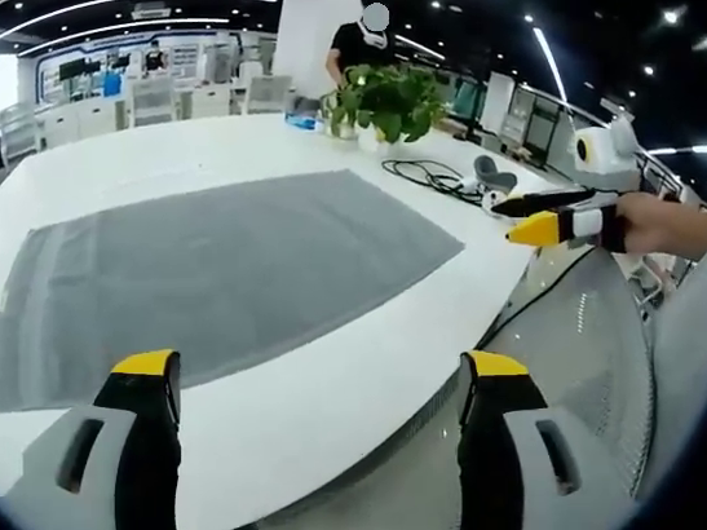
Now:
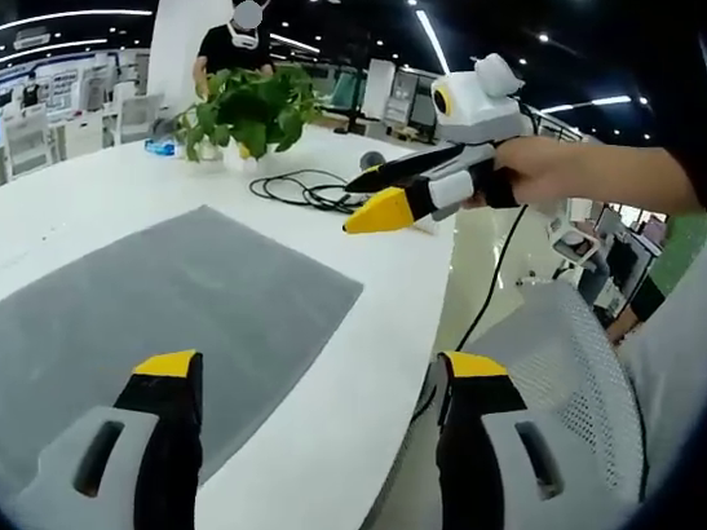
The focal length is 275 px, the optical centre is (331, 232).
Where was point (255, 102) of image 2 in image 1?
[394, 96]
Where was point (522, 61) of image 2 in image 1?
[632, 93]
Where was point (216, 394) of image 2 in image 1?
[349, 281]
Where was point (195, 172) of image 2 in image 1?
[333, 145]
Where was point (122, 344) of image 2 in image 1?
[277, 239]
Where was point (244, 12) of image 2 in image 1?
[373, 13]
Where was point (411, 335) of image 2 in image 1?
[494, 287]
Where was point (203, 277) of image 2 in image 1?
[347, 213]
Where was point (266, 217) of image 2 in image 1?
[397, 187]
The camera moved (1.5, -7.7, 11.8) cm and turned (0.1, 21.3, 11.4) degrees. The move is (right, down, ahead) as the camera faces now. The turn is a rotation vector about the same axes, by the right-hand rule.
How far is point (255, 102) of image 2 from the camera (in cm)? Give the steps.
Match in image 1: (394, 96)
Lens distortion: too large to triangulate
Depth ~ 56.0 cm
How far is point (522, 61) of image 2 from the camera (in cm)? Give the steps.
Match in image 1: (632, 93)
Lens distortion: too large to triangulate
Depth ~ 329.0 cm
